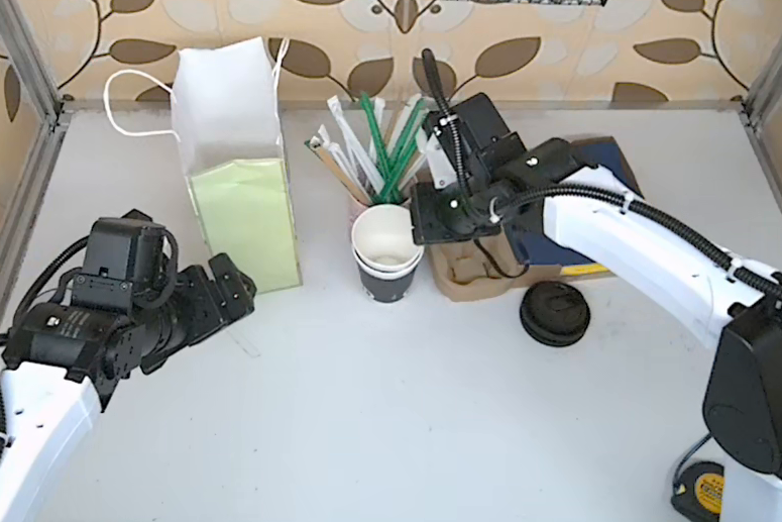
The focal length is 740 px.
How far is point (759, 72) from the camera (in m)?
1.202
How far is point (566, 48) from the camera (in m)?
1.174
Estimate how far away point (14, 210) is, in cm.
116.0
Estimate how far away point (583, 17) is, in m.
1.129
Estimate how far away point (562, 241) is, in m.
0.624
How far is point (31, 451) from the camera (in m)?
0.475
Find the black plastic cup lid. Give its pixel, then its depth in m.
(553, 313), 0.963 m
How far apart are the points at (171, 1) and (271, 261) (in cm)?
42.7
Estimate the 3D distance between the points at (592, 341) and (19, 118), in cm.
93.0
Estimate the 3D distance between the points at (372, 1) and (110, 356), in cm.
72.0
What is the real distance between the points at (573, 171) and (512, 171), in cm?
5.2
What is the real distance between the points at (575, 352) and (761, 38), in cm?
60.3
